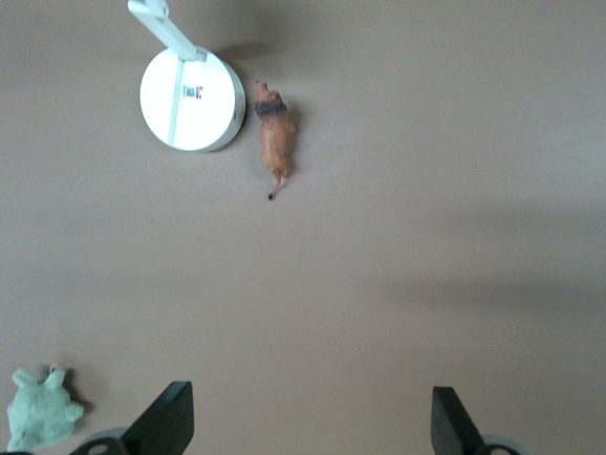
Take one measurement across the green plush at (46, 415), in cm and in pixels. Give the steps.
Physical span ~ 10.1 cm
Opposite edges: (46, 373), (46, 446)
Span in the image = 446 - 373 = 73 px
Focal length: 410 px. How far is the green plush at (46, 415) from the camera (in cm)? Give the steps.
Distance = focal length * physical span / span in the image = 410 * 10.1 / 73 = 56.7 cm
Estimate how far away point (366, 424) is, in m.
0.56
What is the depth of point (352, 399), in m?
0.55
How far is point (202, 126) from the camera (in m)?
0.48
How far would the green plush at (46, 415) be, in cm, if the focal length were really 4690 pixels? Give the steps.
Distance = focal length * physical span / span in the image = 4690 * 10.1 / 73 = 648.9 cm
